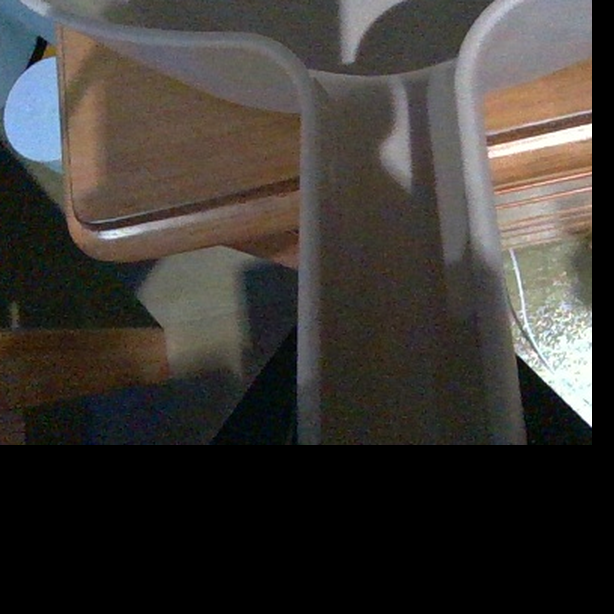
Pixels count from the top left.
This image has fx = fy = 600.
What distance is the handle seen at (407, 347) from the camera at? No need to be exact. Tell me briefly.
Roughly 89 mm from the viewpoint.
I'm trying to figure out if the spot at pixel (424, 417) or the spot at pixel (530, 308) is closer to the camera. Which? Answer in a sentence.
The spot at pixel (424, 417) sits closer.
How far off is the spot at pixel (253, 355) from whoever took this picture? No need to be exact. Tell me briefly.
Approximately 689 mm.
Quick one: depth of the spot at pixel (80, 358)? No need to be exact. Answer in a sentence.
Its depth is about 561 mm.
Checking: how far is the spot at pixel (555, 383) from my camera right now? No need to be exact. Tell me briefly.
Roughly 593 mm.
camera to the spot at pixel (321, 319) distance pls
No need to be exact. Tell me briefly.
83 mm from the camera.
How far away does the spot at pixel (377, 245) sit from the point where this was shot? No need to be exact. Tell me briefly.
97 mm, roughly.
